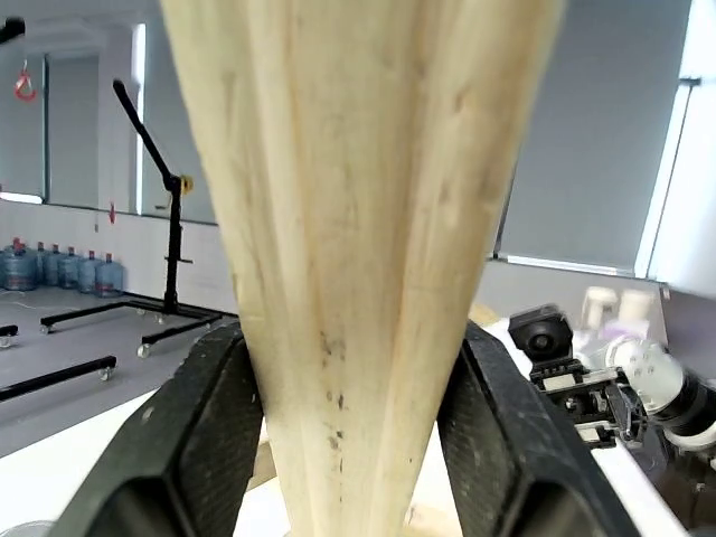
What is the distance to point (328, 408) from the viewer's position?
69 mm

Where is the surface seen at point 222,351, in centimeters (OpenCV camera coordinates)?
(-2.8, 1.2, 6.9)

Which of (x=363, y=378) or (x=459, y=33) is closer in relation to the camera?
(x=459, y=33)

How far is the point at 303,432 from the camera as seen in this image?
75 mm

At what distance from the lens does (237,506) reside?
2.89 inches

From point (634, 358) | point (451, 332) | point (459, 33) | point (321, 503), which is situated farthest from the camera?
point (634, 358)

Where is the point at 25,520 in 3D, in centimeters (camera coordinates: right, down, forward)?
(-28.9, 19.8, 28.4)

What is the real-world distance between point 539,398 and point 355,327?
3.4cm

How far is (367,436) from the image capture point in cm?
7.3

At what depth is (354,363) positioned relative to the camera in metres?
0.063

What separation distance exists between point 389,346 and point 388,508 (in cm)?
5.2

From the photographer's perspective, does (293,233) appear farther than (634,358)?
No

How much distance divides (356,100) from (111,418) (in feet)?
1.818

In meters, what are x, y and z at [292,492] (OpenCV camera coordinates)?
(-0.017, 0.051, 0.088)

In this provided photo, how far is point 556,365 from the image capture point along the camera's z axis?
0.297 meters

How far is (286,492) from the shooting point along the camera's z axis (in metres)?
0.090

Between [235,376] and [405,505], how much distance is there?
0.057 m

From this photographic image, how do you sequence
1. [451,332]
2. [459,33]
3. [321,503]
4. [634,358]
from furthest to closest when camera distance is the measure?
[634,358] > [321,503] > [451,332] > [459,33]

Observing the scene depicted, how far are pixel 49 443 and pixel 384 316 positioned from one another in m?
0.515

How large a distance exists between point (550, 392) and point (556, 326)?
0.059m

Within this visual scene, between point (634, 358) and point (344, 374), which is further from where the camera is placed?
point (634, 358)

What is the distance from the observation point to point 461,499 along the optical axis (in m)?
0.069

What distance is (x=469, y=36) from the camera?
0.037 metres
